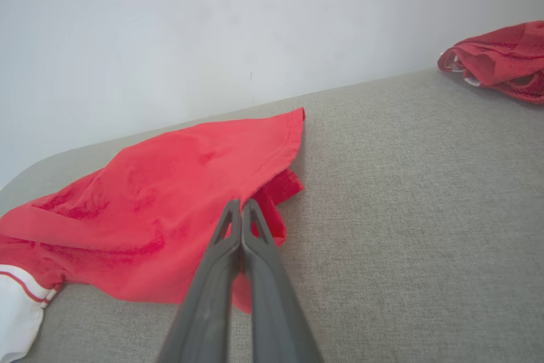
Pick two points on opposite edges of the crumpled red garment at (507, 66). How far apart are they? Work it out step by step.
Real size ≈ 6.2 cm
Edge pixels: (503, 93), (514, 25)
Size in pixels = √((514 - 503)² + (93 - 25)²) = 69 px
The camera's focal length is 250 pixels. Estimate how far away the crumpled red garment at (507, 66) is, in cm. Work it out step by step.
Depth = focal length · real size / size in pixels = 250 · 6.2 / 69 = 22.5 cm
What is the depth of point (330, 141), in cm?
27.1
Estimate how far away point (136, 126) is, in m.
0.648
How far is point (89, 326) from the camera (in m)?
0.204
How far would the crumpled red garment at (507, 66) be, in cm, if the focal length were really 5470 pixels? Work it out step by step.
Depth = focal length · real size / size in pixels = 5470 · 6.2 / 69 = 491.5 cm
